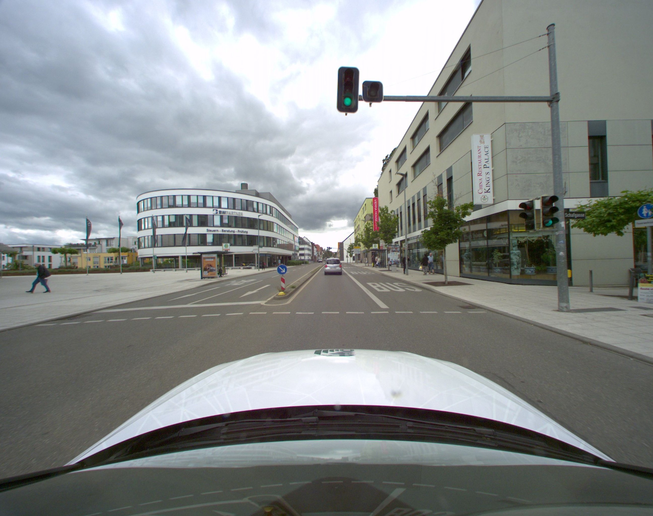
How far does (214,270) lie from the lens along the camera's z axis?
21884 mm

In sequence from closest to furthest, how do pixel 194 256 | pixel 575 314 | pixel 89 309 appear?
1. pixel 575 314
2. pixel 89 309
3. pixel 194 256

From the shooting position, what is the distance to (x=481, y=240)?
49.2ft

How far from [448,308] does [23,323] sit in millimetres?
12677

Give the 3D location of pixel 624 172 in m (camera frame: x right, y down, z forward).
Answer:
(14.30, -4.05, 11.89)

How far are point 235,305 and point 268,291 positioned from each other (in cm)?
338

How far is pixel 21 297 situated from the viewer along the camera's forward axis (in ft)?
42.4

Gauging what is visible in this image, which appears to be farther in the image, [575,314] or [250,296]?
[250,296]

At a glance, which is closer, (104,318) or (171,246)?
(104,318)

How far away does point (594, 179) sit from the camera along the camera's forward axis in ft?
39.5

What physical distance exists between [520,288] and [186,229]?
5088 cm

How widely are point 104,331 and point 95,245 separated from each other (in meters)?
103

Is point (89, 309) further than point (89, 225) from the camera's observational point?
No

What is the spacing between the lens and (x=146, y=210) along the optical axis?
156 ft

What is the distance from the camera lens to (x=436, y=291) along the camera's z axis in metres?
10.7

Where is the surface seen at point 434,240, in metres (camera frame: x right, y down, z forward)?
(5.46, -0.84, 12.89)

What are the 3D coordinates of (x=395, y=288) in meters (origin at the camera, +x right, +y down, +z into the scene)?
(3.19, 1.58, 12.17)

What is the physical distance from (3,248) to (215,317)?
156ft

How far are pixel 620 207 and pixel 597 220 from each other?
2.17 ft

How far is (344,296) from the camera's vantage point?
9.67m

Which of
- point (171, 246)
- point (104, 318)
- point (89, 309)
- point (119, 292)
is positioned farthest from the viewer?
point (171, 246)

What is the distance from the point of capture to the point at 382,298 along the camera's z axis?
920 centimetres

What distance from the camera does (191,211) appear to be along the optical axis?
4644 centimetres
